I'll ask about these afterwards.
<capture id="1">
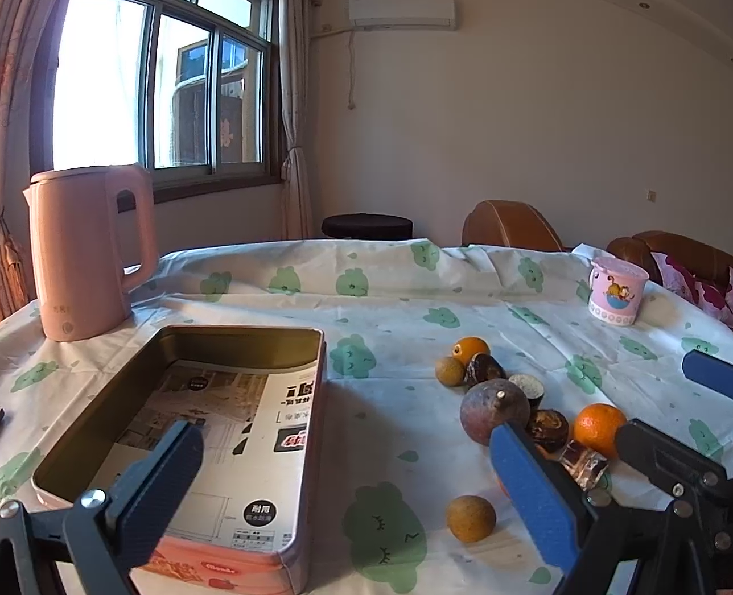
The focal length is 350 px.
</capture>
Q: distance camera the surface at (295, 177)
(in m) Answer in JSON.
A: {"value_m": 2.31}
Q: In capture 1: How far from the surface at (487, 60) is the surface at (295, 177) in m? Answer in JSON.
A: {"value_m": 1.71}
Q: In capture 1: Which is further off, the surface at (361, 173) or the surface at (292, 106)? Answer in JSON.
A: {"value": "surface at (361, 173)"}
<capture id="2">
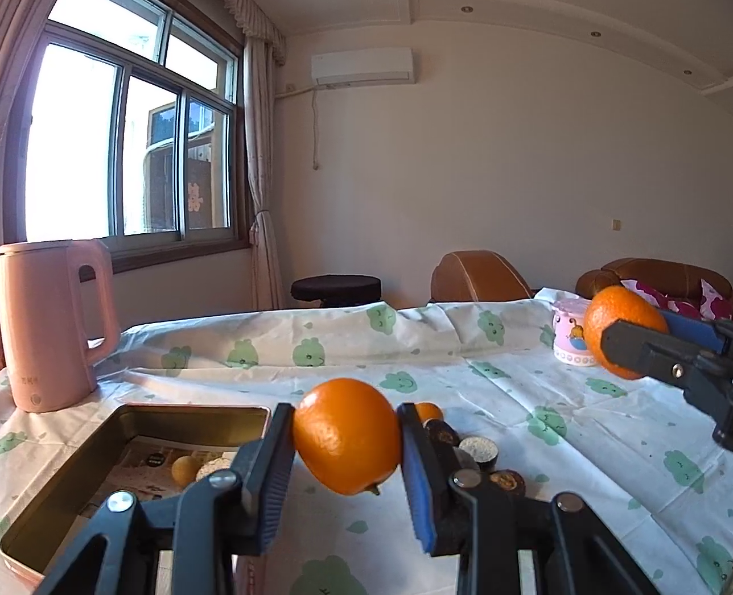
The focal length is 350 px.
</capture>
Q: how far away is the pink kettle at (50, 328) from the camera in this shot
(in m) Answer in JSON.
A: {"value_m": 0.29}
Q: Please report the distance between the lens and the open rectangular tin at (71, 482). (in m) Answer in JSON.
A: {"value_m": 0.15}
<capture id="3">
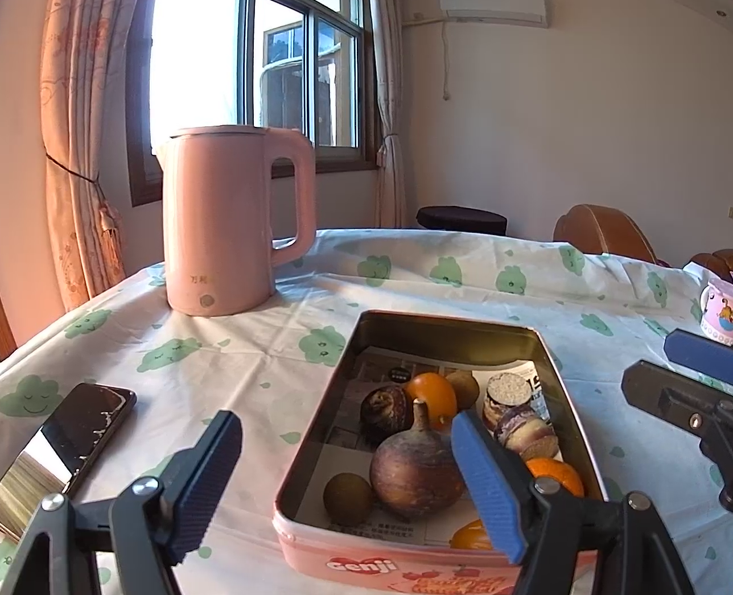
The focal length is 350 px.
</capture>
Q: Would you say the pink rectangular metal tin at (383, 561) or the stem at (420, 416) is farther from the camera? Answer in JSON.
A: {"value": "stem"}
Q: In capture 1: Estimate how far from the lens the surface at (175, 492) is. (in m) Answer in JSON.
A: {"value_m": 0.07}
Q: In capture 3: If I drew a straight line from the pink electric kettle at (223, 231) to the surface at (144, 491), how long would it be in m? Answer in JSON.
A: {"value_m": 0.33}
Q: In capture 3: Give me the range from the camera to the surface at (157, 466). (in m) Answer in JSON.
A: {"value_m": 0.17}
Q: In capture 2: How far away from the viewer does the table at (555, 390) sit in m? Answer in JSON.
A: {"value_m": 0.37}
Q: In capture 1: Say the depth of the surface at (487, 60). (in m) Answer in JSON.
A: {"value_m": 2.05}
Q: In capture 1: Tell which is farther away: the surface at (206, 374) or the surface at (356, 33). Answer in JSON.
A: {"value": "surface at (356, 33)"}
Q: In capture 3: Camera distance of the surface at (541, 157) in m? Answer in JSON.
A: {"value_m": 2.15}
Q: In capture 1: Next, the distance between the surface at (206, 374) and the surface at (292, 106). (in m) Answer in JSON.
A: {"value_m": 2.32}
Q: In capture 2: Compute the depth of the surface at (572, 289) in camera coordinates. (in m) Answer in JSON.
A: {"value_m": 2.49}
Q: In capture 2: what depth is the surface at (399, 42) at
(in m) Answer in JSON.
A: {"value_m": 2.29}
